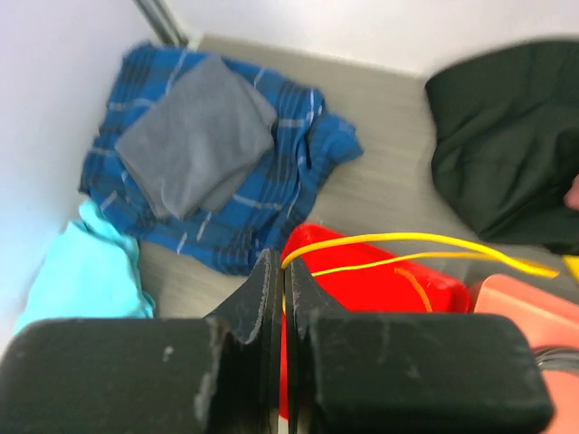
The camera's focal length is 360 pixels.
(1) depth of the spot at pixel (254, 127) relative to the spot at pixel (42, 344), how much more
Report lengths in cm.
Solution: Approximately 39.2 centimetres.
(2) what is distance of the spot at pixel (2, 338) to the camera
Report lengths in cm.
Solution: It's 47.6 centimetres away.
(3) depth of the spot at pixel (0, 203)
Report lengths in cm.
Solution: About 42.0 centimetres.
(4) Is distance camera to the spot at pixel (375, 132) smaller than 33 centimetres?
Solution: no
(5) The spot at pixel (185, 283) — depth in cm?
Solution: Maybe 44.0 centimetres.
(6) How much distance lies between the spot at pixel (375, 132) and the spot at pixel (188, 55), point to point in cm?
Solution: Roughly 28.0 centimetres.
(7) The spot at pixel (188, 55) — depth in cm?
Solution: The spot at pixel (188, 55) sits about 49.3 centimetres away.
